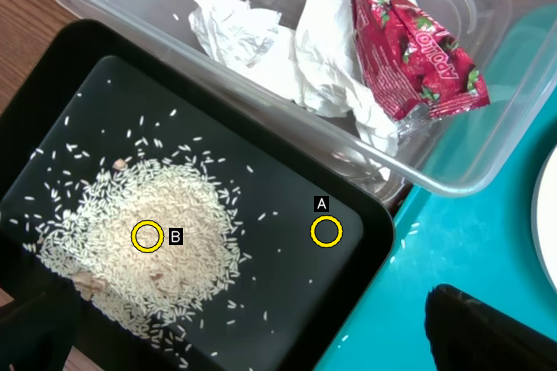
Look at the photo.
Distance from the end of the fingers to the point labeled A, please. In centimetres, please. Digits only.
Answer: 17.7
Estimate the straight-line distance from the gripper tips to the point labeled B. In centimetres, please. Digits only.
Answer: 19.6
